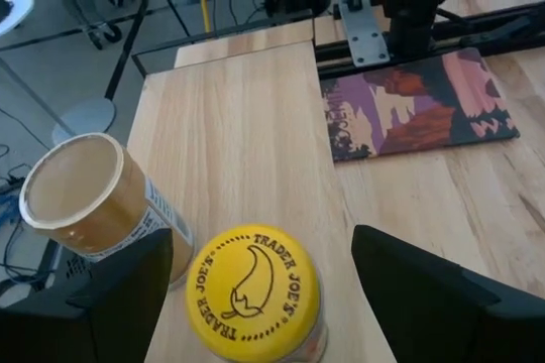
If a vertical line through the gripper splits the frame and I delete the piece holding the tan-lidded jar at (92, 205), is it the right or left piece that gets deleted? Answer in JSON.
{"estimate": "left"}
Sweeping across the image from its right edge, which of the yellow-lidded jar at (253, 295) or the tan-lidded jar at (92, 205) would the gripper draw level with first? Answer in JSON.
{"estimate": "the yellow-lidded jar"}
